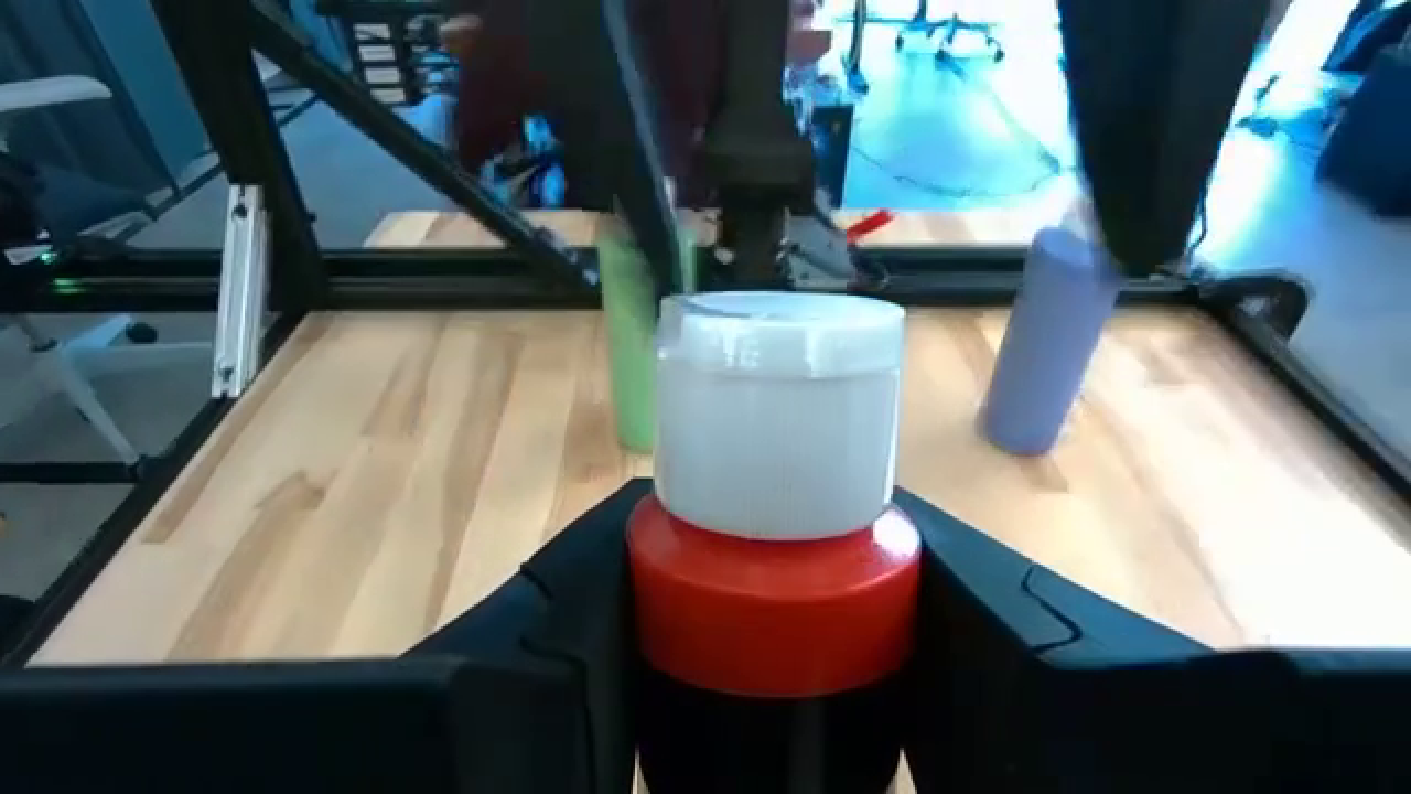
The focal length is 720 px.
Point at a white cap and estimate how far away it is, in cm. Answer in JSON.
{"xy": [777, 360], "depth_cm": 6.9}
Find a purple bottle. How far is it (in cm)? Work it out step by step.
Location: (1065, 301)
Edges: (1005, 331), (1089, 356)
Size in the image = sqrt((1089 - 1005)^2 + (356 - 331)^2) = 88 px
Physical size ≈ 4.7 cm
Distance = focal length * physical size / size in the image = 720 * 4.7 / 88 = 38.5 cm
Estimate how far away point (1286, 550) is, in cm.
38.7
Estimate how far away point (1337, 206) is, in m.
2.742
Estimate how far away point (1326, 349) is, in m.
1.997
